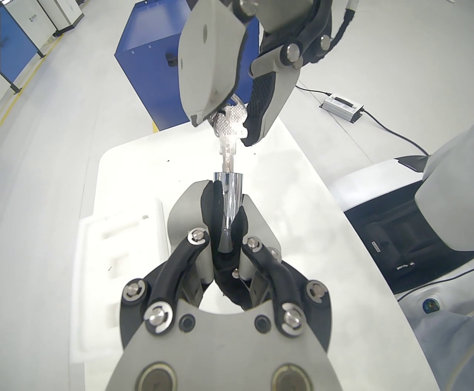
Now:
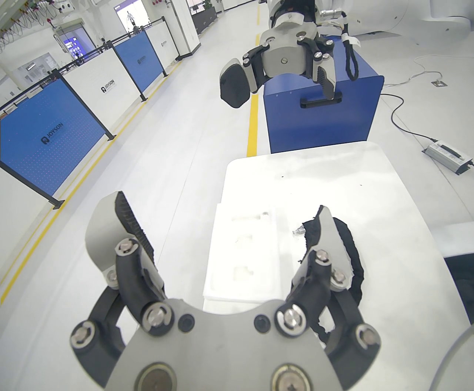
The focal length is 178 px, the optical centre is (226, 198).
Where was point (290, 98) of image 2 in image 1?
[152, 54]
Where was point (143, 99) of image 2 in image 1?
[16, 90]
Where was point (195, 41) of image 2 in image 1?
[75, 12]
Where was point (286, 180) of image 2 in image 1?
[172, 164]
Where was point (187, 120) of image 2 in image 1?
[75, 106]
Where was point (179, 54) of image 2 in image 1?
[57, 28]
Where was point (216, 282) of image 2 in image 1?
[86, 337]
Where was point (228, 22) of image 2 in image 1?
out of view
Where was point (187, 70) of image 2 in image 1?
[69, 46]
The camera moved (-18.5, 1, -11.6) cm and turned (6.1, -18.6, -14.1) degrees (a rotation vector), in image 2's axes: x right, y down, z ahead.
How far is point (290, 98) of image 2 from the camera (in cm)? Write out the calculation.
In image 1: (152, 54)
Lens distortion: too large to triangulate
Depth ≈ 65.6 cm
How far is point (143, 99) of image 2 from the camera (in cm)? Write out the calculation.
In image 1: (16, 90)
Lens distortion: too large to triangulate
Depth ≈ 391.9 cm
